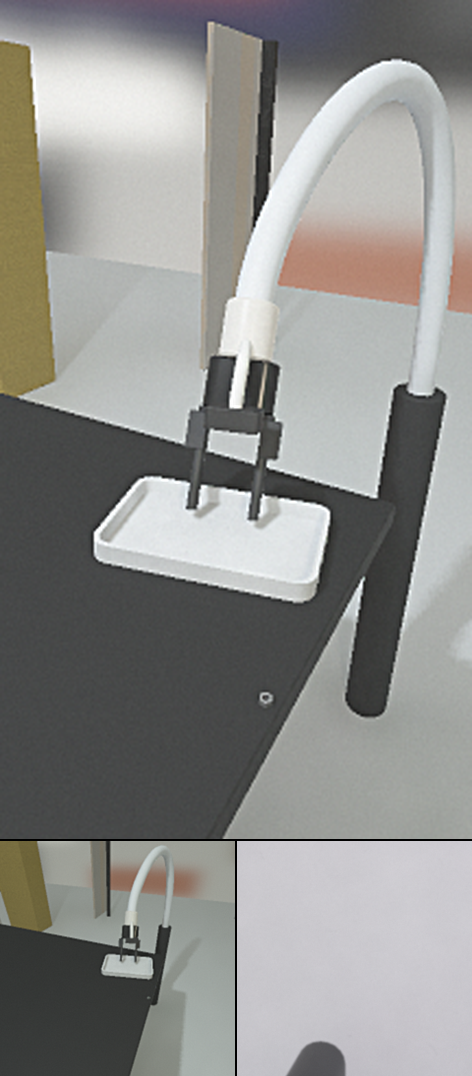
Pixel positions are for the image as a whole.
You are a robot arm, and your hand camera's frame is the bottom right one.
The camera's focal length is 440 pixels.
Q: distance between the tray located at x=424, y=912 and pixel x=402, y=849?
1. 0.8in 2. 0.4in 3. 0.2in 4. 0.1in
1
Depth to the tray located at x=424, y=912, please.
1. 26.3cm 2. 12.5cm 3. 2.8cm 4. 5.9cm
2
